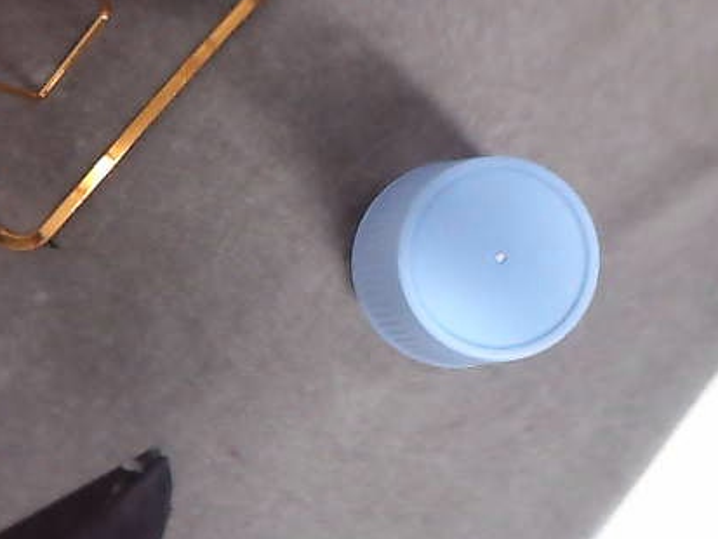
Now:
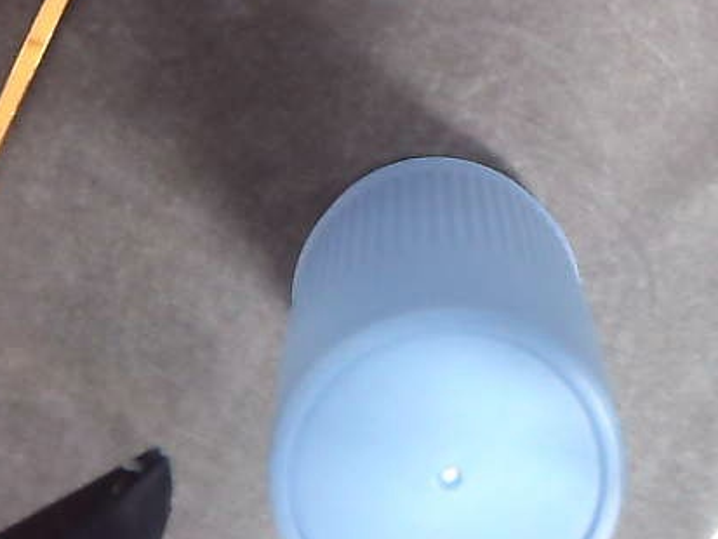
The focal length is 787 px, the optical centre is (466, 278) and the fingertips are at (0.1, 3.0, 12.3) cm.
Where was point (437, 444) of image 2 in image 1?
[496, 235]
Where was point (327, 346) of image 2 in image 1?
[438, 173]
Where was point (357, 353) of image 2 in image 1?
[456, 177]
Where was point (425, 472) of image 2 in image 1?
[488, 250]
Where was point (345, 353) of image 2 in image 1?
[448, 176]
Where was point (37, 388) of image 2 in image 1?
[138, 287]
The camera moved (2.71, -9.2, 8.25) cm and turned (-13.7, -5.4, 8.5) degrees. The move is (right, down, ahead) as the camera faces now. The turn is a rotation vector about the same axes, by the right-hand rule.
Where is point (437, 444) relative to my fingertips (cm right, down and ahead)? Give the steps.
In image 1: (496, 235)
Lens distortion: small
Corrected for the turn = (496, 235) rotated by (13.7, 5.4, -8.5) degrees = (552, 29)
Disparity in y = 29 - 444 = -415 px
Pixels from centre = 29 - 278 = -249 px
Depth = (focal length × move down - pixels from centre × move ahead) / disparity = (787 × (-9.2) - (-249) × 8.25) / (-415) = (-7240.4 - (-2054.25)) / (-415) = -5186.15 / (-415) = 12.5 cm
Right of the camera = (x - centre x) × depth / focal length = (437 - 466) × 12.5 / 787 = -0.5 cm
Down from the camera = (y - centre y) × depth / focal length = (444 - 278) × 12.5 / 787 = 2.6 cm
From the fingertips = (right, down, depth) - fingertips = (-0.5, 2.6, 12.5) - (0.1, 3.0, 12.3) = (-0.6, -0.4, 0.2) cm
Is that point where the fingertips would close? yes
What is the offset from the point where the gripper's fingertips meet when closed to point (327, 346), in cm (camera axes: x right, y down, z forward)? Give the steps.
In image 1: (438, 173)
Lens distortion: small
Corrected for the turn = (438, 173) rotated by (13.7, 5.4, -8.5) degrees = (482, -28)
Disparity in y = -28 - 346 = -374 px
Pixels from centre = -28 - 278 = -306 px
Depth = (focal length × move down - pixels from centre × move ahead) / disparity = (787 × (-9.2) - (-306) × 8.25) / (-374) = (-7240.4 - (-2524.5)) / (-374) = -4715.9 / (-374) = 12.6 cm
Right of the camera = (x - centre x) × depth / focal length = (327 - 466) × 12.6 / 787 = -2.2 cm
Down from the camera = (y - centre y) × depth / focal length = (346 - 278) × 12.6 / 787 = 1.1 cm
From the fingertips = (right, down, depth) - fingertips = (-2.2, 1.1, 12.6) - (0.1, 3.0, 12.3) = (-2.3, -1.9, 0.3) cm
Is that point where the fingertips would close? maybe
